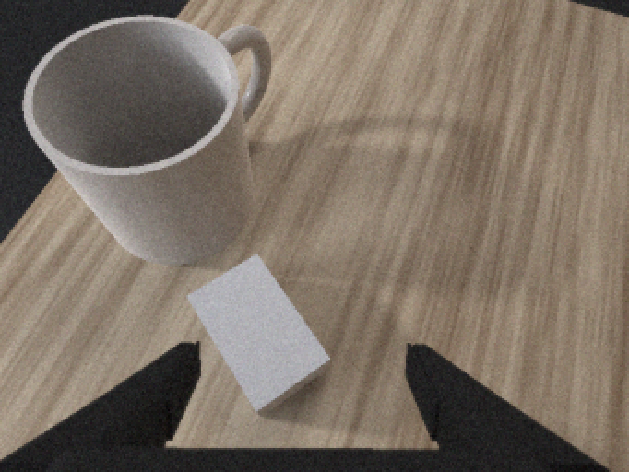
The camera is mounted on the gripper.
Q: Can you tell if the mug located at (152, 117) is more than 0.32 m away from the camera? Format: JSON
A: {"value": false}
Q: How far does the camera sit from the block located at (259, 334) in m? Format: JSON
A: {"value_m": 0.180}
Q: What's the distance from my viewpoint to the surface at (318, 244) in m? Format: JSON
A: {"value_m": 0.231}
Q: Taking the surface at (277, 347) as the closer one, how much farther is the surface at (510, 113) in m? Format: JSON
A: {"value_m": 0.097}
Q: Please compute the straight-line distance between the mug located at (152, 117) and the block located at (259, 334). I need it in m. Format: JSON
A: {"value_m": 0.129}
Q: Which has the larger distance to the camera, the surface at (203, 430) or the surface at (137, 10)? Format: JSON
A: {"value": "surface at (137, 10)"}
